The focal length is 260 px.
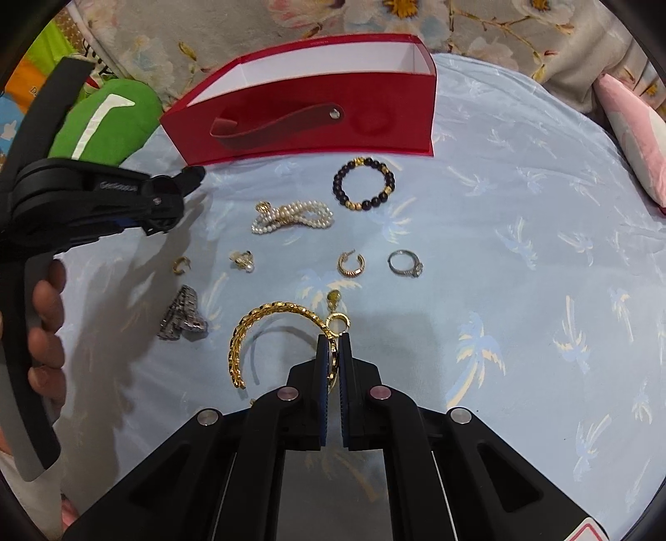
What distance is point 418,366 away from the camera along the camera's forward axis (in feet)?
0.440

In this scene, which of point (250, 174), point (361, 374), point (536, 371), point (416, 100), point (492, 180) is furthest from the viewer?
point (250, 174)

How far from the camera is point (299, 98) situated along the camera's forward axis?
200mm

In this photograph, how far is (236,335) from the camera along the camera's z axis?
13.2 cm

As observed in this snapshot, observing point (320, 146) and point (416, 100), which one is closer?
point (416, 100)

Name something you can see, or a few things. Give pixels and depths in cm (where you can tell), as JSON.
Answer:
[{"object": "blue cloth", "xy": [520, 249], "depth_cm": 16.2}, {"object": "gold chain bracelet", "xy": [267, 329]}]

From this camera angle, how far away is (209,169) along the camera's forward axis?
0.913 feet

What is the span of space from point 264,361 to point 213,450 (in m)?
0.095

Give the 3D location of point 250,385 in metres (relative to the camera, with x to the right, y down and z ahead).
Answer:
(-0.051, 0.063, 0.141)

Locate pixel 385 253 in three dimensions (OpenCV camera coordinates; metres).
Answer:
(0.035, -0.019, 0.177)

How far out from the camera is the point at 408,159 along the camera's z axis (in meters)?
0.232

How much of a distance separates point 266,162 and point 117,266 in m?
0.213

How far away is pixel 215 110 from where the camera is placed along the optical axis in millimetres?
216

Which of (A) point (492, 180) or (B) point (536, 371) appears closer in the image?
(B) point (536, 371)

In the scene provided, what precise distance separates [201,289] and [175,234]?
0.297 feet

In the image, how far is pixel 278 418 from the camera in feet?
0.219

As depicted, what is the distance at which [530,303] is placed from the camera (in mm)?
140

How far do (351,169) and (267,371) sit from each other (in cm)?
19.2
